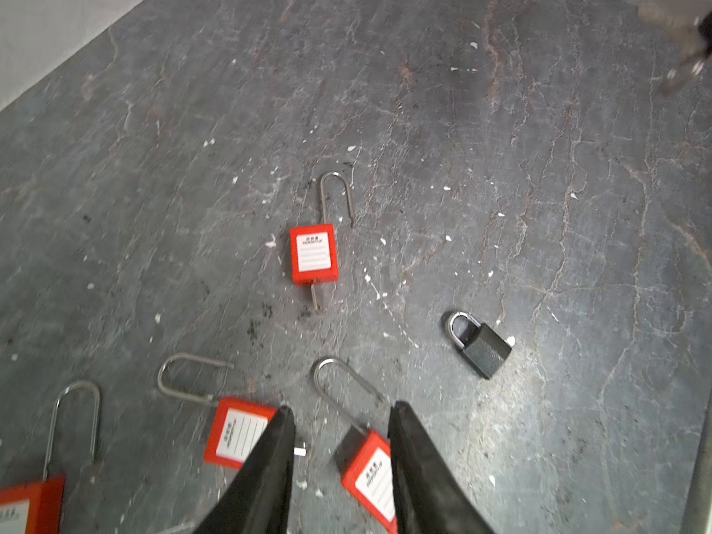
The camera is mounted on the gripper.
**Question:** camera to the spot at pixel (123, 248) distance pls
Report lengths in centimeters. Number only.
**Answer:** 26.5

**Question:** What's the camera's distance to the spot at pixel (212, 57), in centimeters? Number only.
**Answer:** 33.4

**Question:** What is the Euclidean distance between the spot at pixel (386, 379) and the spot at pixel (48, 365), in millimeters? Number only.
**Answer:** 275

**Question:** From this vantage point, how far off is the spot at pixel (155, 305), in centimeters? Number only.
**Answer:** 25.3

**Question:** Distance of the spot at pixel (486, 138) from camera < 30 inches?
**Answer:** Yep

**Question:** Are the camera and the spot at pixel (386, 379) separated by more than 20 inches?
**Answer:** Nope

